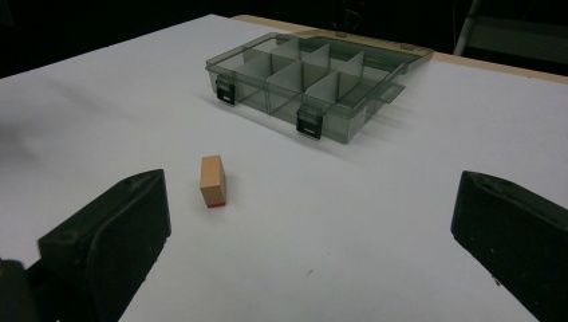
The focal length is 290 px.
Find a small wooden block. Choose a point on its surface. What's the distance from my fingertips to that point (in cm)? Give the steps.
Where the fingertips would meet: at (306, 177), depth ≈ 11.2 cm
Small wooden block: at (213, 191), depth ≈ 21.9 cm
Forward = object depth - fingertip depth = 21.9 - 11.2 = 10.7 cm
Right of the fingertips ≈ -6.1 cm
Down from the fingertips ≈ 1.7 cm
Distance = √(forward² + right² + down²) = √(10.7² + (-6.1)² + 1.7²) = 12.4 cm
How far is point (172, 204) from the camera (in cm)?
23.6
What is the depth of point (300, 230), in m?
0.213
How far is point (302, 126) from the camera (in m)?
0.296
